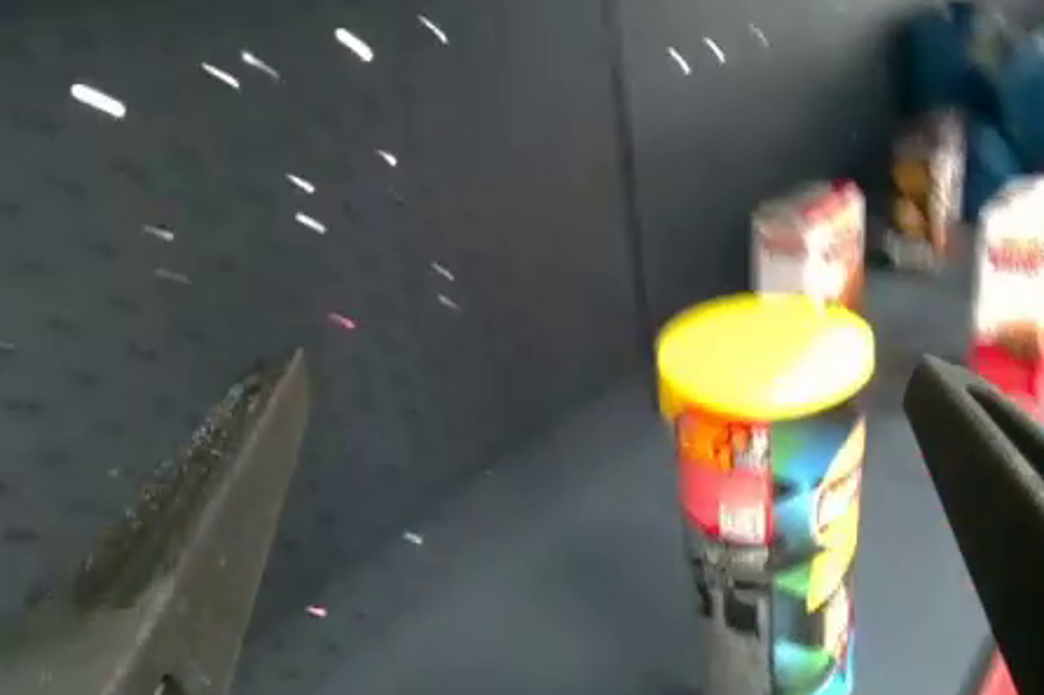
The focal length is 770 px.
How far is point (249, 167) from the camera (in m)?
0.35
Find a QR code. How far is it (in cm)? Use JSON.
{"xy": [743, 518], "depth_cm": 27.0}
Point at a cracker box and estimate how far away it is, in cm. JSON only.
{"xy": [930, 146], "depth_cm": 88.0}
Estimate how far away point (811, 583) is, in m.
0.28
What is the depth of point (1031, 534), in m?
0.10
